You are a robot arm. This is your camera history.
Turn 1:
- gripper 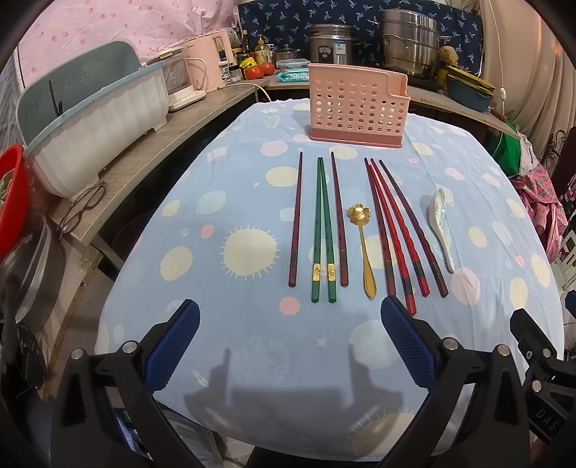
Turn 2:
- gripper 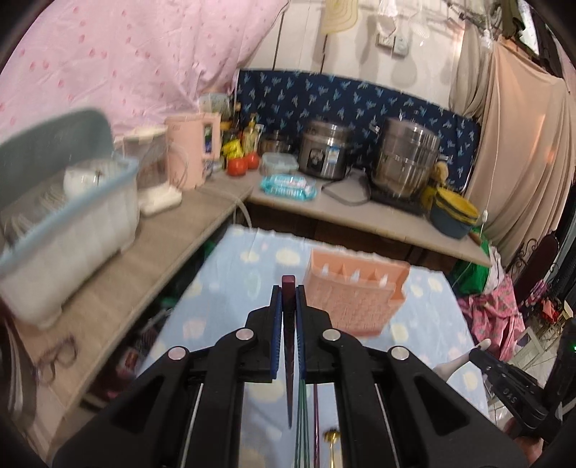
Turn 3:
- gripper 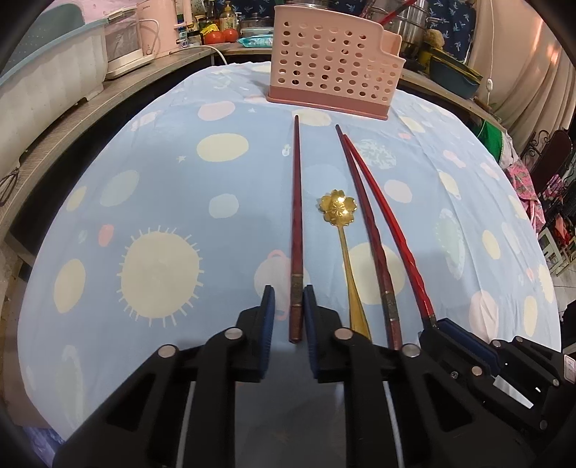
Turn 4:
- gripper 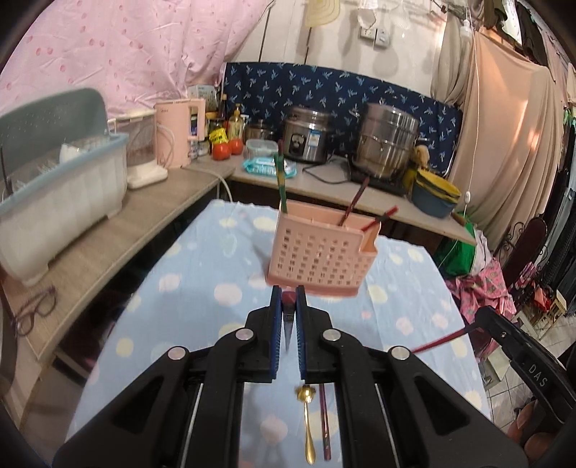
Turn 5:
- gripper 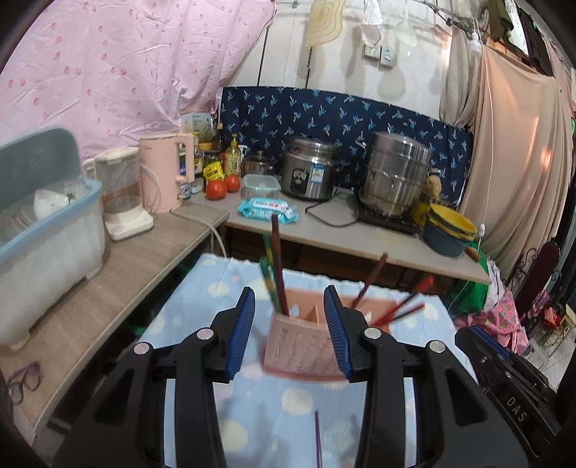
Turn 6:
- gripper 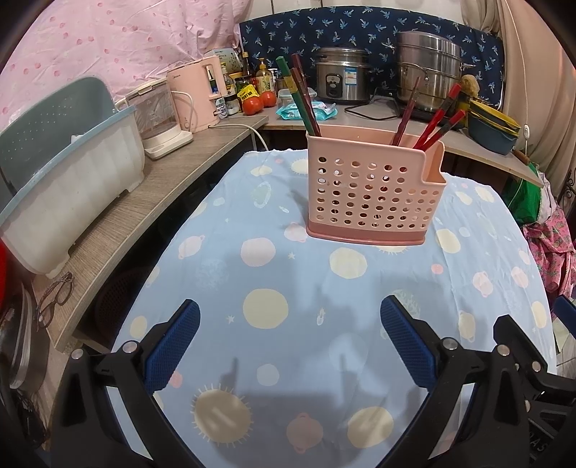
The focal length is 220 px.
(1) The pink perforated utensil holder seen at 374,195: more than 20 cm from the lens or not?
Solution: yes
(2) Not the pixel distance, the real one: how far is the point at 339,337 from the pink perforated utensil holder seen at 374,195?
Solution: 17.0 cm
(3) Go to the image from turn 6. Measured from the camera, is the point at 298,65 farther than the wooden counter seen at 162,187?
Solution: no
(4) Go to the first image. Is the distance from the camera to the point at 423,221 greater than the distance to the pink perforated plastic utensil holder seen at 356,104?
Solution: no
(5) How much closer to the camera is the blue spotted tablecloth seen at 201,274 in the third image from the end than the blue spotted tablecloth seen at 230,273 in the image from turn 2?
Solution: 7.5 cm
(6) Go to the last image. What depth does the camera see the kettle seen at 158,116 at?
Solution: 59.6 cm
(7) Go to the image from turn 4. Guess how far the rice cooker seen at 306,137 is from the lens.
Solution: 92.9 cm
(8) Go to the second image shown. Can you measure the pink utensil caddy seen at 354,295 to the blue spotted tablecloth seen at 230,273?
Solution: 26.6 cm
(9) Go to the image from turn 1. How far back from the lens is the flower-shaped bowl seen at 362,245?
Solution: 23.8 cm
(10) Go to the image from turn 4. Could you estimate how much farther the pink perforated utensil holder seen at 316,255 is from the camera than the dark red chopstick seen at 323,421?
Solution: 15.0 cm
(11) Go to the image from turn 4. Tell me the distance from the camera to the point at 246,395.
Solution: 23.0 cm
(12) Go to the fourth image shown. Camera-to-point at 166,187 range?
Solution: 55.8 cm
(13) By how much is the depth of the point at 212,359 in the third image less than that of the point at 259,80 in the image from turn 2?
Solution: 97.3 cm
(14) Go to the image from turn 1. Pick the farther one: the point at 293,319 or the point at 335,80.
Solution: the point at 335,80
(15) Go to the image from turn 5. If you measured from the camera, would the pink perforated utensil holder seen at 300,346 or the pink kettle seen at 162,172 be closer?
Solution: the pink perforated utensil holder
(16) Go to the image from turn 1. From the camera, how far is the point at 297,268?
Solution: 22.7 cm
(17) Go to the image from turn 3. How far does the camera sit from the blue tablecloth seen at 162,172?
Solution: 17.7 cm
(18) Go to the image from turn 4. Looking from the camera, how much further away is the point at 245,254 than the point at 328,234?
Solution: 11.6 cm
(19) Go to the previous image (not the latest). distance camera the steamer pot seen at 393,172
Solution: 74.0 cm
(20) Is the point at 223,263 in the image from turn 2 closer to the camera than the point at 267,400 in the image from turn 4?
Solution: no
